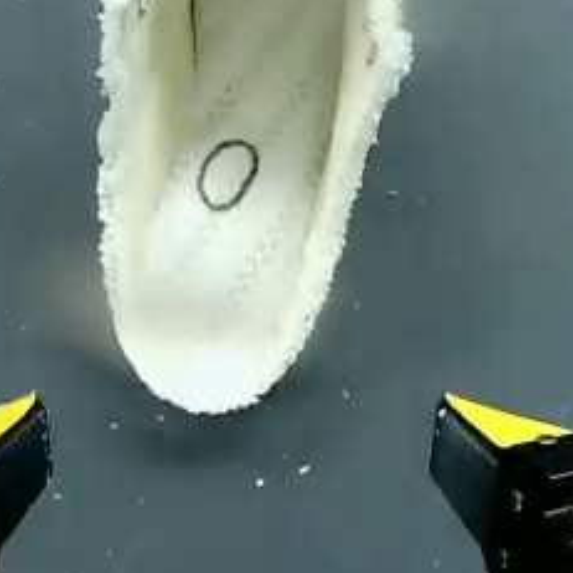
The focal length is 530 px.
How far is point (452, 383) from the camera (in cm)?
21.6
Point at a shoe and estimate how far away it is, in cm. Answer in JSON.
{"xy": [244, 132], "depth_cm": 22.1}
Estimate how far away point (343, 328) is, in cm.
21.7
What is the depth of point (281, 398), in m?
0.21
